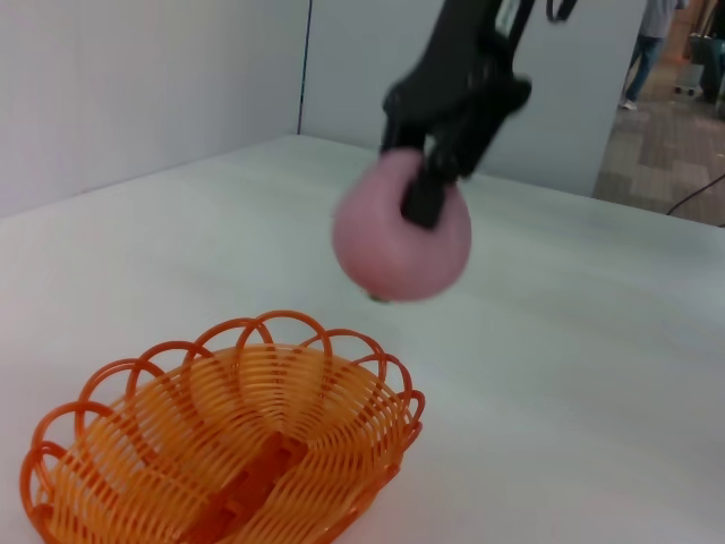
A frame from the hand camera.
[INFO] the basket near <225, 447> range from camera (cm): 28.0
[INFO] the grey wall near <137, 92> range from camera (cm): 57.9
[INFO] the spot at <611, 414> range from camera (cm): 36.5
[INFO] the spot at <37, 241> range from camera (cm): 47.0
